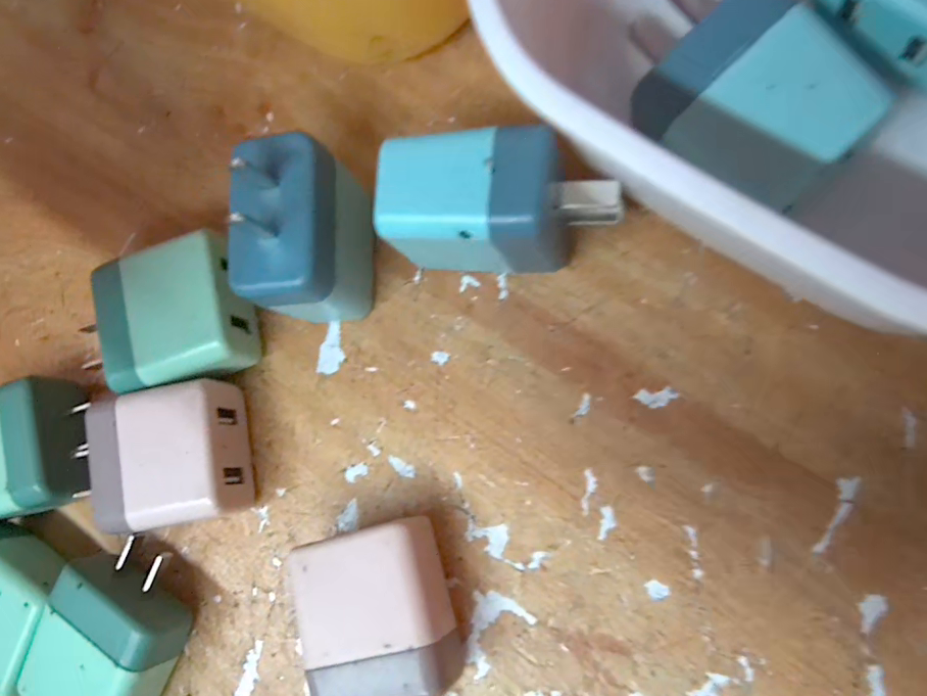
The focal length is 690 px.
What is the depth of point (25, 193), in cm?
27.2
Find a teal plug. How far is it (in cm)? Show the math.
Pixel: (112, 632)
Opposite edges: (42, 612), (170, 676)
Apparent size = √((170 - 42)² + (676 - 612)²) = 143 px
True size ≈ 4.5 cm
Depth = focal length · true size / apparent size = 690 · 4.5 / 143 = 21.7 cm
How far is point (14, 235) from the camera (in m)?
0.27
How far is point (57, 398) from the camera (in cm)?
24.1
